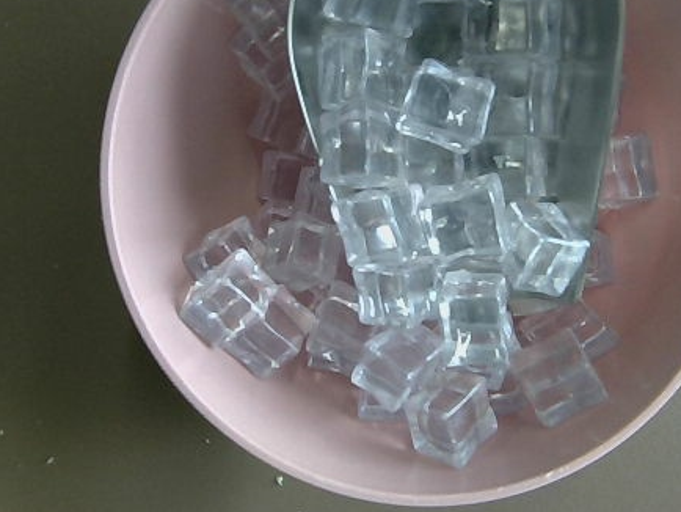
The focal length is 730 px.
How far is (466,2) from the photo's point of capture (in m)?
0.230

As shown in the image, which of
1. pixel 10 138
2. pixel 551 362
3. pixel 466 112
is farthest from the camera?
pixel 10 138

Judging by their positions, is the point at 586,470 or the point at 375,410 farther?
the point at 586,470

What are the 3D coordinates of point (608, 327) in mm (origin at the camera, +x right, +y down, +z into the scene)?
(96, 25, 259)

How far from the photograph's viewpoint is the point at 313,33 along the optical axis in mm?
226

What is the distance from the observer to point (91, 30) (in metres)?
0.313

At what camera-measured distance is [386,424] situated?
0.864 ft

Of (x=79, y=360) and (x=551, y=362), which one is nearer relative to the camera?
(x=551, y=362)

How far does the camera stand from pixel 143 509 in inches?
12.61

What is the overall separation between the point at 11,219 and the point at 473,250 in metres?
0.203

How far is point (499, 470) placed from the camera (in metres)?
0.234

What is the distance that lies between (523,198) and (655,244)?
67 mm

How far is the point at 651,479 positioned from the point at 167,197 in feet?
0.803

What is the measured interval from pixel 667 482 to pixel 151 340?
24.3 cm

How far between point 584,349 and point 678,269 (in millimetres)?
42

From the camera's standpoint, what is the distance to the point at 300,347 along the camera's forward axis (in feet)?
0.850

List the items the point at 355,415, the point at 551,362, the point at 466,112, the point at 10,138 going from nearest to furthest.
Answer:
the point at 466,112
the point at 551,362
the point at 355,415
the point at 10,138

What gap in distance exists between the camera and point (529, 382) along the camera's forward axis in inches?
9.74

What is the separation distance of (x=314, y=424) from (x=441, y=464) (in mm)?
46

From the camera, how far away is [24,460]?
1.043 feet

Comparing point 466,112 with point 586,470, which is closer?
point 466,112

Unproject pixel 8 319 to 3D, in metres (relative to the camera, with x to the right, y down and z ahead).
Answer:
(-0.143, 0.027, 0.316)

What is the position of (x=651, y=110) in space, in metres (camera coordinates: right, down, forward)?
(0.112, -0.052, 0.259)
